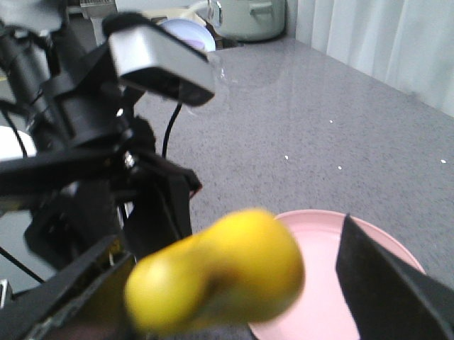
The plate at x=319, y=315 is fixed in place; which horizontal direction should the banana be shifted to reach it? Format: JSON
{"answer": "right"}
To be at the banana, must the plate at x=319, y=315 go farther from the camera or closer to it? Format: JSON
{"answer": "closer"}
